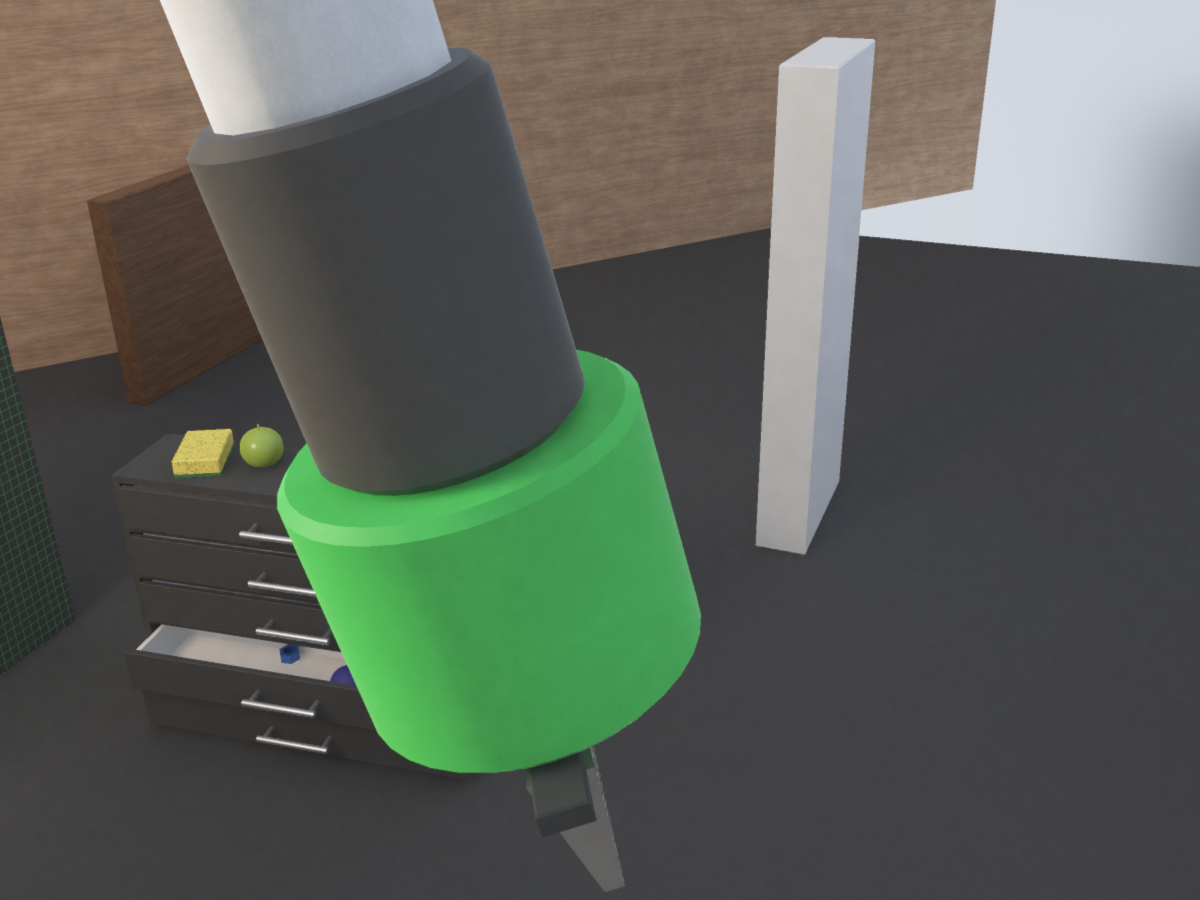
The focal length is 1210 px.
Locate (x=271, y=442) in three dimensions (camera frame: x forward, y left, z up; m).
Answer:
(1.941, 0.527, 0.012)

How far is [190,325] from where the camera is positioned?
3.451 metres

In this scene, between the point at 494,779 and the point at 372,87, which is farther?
the point at 494,779

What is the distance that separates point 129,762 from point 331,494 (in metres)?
1.991

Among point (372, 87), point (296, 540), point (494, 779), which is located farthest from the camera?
point (494, 779)

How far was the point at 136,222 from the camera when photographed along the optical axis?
3191 mm

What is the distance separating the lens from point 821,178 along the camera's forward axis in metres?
2.228

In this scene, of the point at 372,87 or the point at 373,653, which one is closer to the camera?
the point at 372,87

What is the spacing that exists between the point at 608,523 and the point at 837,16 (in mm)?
4721

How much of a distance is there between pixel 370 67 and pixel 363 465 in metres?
0.074

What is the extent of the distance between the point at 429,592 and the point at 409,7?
106mm

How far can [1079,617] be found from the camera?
92.99 inches

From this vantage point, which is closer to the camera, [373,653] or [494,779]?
[373,653]

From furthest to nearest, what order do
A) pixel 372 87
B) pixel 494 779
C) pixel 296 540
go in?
pixel 494 779 > pixel 296 540 > pixel 372 87

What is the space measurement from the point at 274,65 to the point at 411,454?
7.3cm

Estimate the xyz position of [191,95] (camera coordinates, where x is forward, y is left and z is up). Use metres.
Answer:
(3.527, 1.190, 1.032)

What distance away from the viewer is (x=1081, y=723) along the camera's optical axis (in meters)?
2.079

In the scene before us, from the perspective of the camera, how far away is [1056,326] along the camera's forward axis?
3.777 metres

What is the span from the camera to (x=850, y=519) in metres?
2.718

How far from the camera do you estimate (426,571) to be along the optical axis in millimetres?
230

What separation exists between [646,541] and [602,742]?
186.5 cm

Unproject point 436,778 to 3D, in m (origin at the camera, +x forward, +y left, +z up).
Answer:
(1.980, 0.267, -0.537)

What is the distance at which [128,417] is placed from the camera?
3270 millimetres
